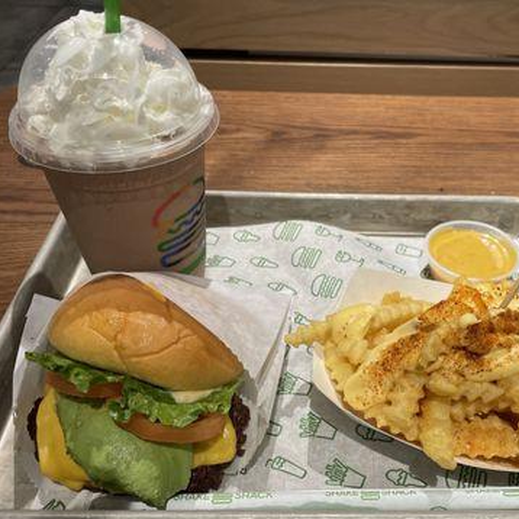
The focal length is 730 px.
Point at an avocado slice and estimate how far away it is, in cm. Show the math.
Position in the image: (122, 454)
Opposite edges: (57, 408), (183, 489)
Size in the image = sqrt((183 - 57)**2 + (489 - 408)**2) = 150 px
Real size ~ 6.7 cm
Distance from the camera = focal length * real size / size in the image = 730 * 6.7 / 150 = 32.6 cm
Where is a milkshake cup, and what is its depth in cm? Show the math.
Position in the image: (119, 142)
Opposite edges: (73, 18), (165, 267)
Size in the image = sqrt((165 - 73)**2 + (267 - 18)**2) = 265 px
Real size ~ 12.4 cm
Distance from the camera = focal length * real size / size in the image = 730 * 12.4 / 265 = 34.2 cm
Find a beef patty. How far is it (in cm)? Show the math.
Position in the image: (199, 473)
Opposite edges: (28, 429), (239, 453)
Size in the image = sqrt((239 - 28)**2 + (453 - 429)**2) = 212 px
Real size ~ 10.1 cm
Distance from the camera = focal length * real size / size in the image = 730 * 10.1 / 212 = 34.8 cm
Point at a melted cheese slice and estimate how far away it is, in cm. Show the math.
Position in the image: (77, 474)
Opposite edges: (36, 445), (237, 450)
Size in the image = sqrt((237 - 36)**2 + (450 - 445)**2) = 201 px
Real size ~ 9.4 cm
Distance from the camera = focal length * real size / size in the image = 730 * 9.4 / 201 = 34.1 cm
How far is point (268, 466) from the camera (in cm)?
36.3
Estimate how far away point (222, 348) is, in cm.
35.4
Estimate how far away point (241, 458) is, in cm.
36.0
